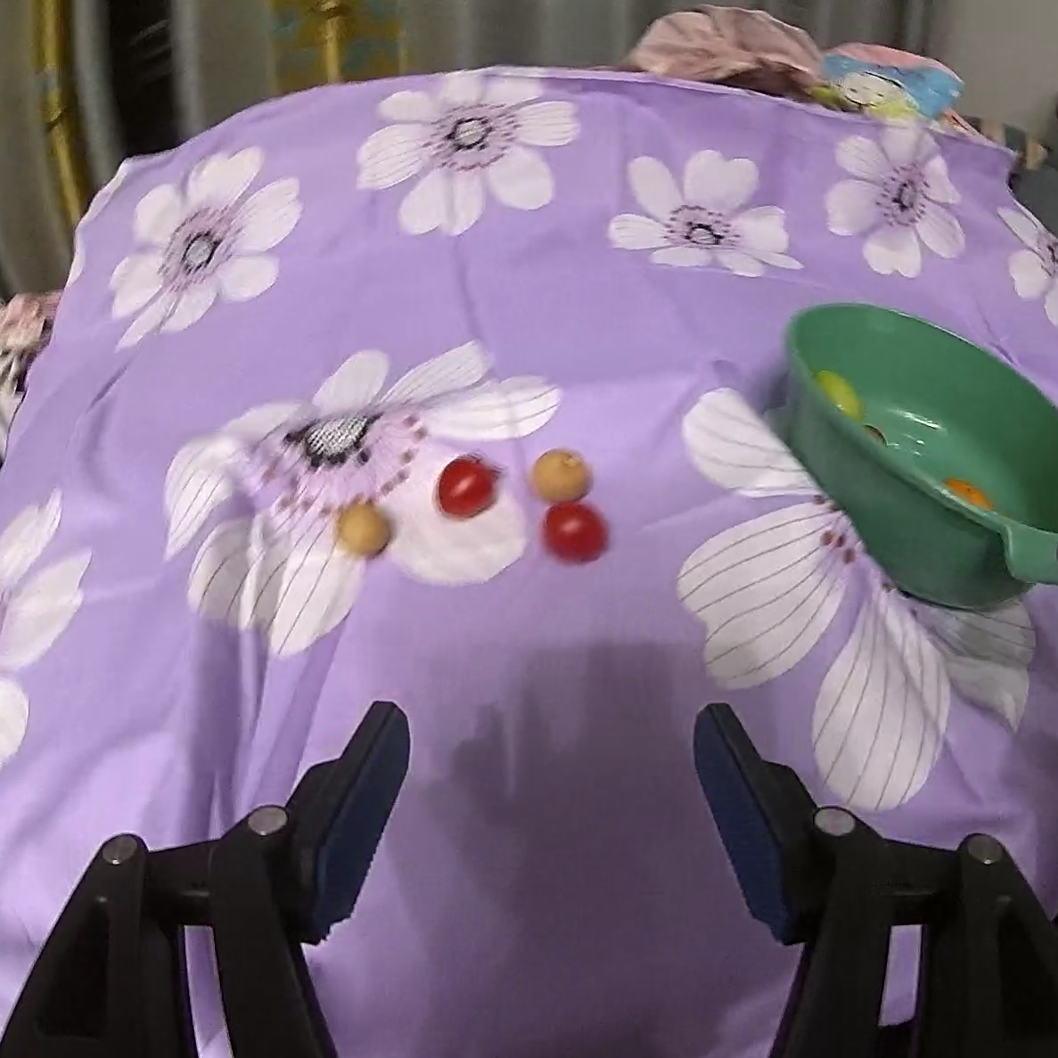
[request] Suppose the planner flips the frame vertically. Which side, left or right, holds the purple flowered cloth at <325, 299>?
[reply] left
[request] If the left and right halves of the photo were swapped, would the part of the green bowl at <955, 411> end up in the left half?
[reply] yes
